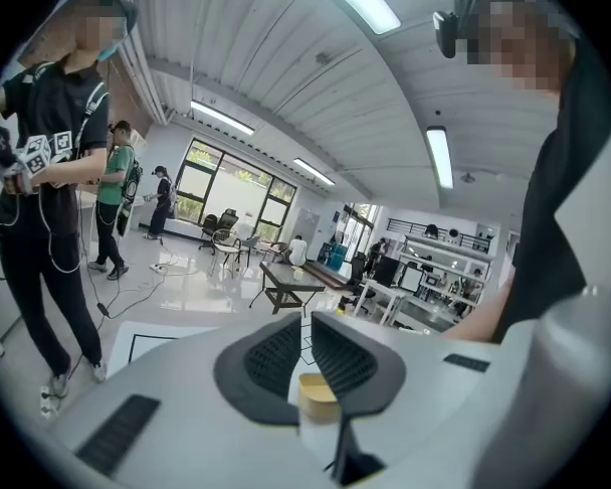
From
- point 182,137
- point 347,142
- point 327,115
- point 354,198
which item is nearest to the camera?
point 327,115

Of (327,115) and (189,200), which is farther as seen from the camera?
(189,200)

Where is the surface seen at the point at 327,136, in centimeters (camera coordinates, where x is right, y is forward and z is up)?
(39.4, 235.0, 194.6)

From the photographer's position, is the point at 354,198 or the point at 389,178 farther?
the point at 354,198

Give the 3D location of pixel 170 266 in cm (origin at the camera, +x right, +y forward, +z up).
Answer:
(-214.1, 192.3, -36.6)

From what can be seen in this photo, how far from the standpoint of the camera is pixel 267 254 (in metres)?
4.56

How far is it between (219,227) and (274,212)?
196.2cm

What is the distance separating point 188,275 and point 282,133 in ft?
9.33

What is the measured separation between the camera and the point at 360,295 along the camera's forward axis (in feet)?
9.92

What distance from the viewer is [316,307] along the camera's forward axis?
2.62 metres

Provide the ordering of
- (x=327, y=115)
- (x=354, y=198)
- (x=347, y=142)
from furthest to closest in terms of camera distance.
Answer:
(x=354, y=198) > (x=347, y=142) > (x=327, y=115)

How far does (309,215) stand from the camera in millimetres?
5025

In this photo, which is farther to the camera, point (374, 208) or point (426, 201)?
point (374, 208)

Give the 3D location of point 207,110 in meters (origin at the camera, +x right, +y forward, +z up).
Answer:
(-1.572, 1.648, 2.135)

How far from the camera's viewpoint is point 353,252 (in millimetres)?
4869

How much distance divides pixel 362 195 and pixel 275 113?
3.21 meters

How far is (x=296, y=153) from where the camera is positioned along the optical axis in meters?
3.40

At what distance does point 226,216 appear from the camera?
3.57 meters

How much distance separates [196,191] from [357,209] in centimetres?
487.9

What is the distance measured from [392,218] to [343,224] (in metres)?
1.64

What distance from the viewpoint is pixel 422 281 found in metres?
2.69

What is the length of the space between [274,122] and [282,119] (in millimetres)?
180

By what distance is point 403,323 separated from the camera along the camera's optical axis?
2.56 metres
